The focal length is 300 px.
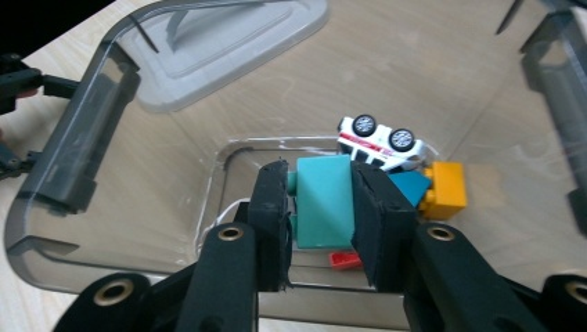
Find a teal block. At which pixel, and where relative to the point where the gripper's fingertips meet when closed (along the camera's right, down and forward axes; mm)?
[321, 201], offset (0, 5, -15)

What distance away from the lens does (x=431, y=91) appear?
27.8 cm

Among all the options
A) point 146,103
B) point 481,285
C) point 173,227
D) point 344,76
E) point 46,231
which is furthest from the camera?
point 344,76

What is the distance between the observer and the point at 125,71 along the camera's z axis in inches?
7.05

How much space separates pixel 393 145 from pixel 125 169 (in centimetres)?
17.6

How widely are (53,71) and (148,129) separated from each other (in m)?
0.280

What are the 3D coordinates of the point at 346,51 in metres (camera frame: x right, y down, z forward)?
(0.057, -0.121, 0.318)

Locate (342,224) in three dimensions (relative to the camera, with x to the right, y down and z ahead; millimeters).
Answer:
(15, 18, 93)

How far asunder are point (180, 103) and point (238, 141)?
8.0 cm

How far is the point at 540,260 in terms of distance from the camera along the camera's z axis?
20.2cm

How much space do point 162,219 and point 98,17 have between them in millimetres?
343

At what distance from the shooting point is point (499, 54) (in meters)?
0.162

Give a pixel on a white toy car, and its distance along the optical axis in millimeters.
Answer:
(380, 143), 210 millimeters

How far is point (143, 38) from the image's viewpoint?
18.4 cm

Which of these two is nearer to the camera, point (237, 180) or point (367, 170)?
point (367, 170)

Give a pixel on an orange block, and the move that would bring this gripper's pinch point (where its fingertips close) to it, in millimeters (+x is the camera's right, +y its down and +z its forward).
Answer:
(447, 187), offset (94, 8, 86)

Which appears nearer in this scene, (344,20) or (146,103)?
(146,103)

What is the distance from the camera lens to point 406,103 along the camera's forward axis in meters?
0.276

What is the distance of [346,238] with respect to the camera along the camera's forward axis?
9.2cm

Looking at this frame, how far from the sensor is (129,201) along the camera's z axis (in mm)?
193
